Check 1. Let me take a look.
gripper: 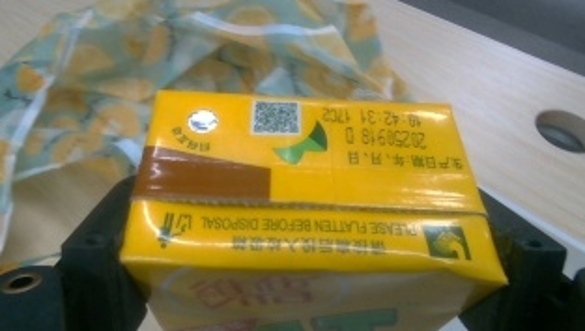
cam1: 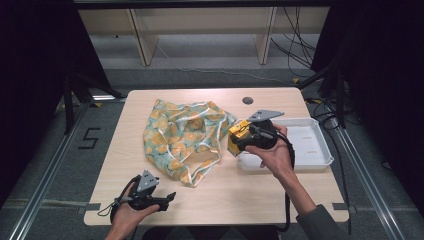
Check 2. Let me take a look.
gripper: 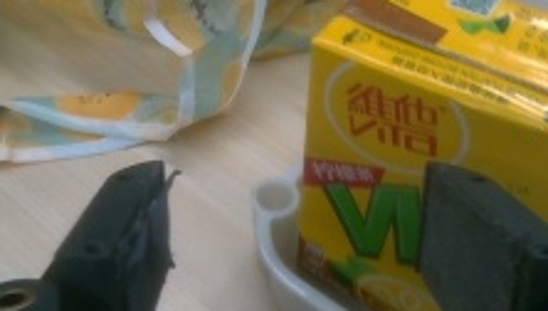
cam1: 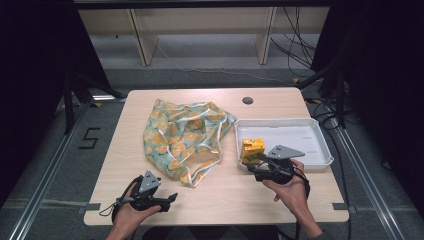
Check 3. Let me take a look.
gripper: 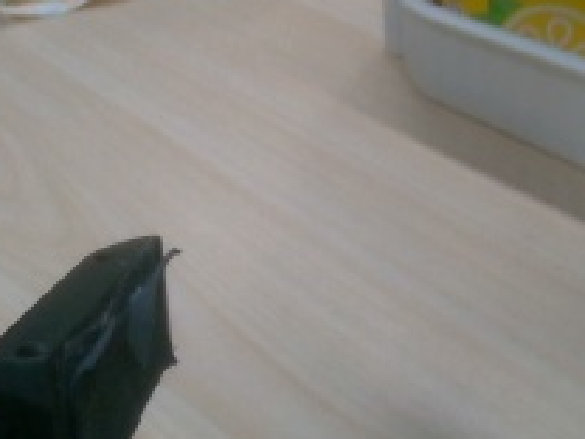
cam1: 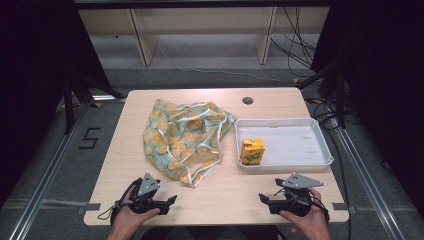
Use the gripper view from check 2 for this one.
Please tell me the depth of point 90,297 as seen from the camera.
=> 6.9 cm
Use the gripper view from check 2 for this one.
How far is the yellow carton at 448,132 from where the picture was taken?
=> 12.3 cm
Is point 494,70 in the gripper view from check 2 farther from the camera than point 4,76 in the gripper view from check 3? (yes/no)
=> no
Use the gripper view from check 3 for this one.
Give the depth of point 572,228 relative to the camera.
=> 16.7 cm
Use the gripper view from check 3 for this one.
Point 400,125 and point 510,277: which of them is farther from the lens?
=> point 400,125
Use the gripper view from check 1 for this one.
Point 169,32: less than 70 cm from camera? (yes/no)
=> yes
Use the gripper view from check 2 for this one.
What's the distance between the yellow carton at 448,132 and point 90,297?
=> 8.7 cm
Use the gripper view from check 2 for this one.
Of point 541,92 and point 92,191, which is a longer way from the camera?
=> point 92,191
